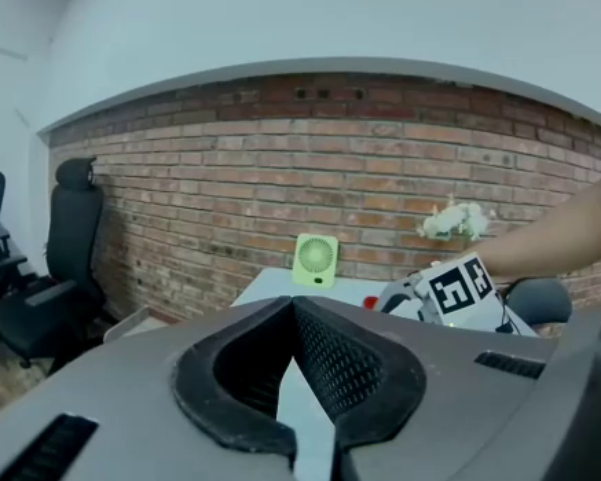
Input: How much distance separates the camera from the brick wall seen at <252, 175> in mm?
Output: 691 millimeters.
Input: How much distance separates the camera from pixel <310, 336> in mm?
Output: 102 millimeters.
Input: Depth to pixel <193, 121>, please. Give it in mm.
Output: 679 millimeters.
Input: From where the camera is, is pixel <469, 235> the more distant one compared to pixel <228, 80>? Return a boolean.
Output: False
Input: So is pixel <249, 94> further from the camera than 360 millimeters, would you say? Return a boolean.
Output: True
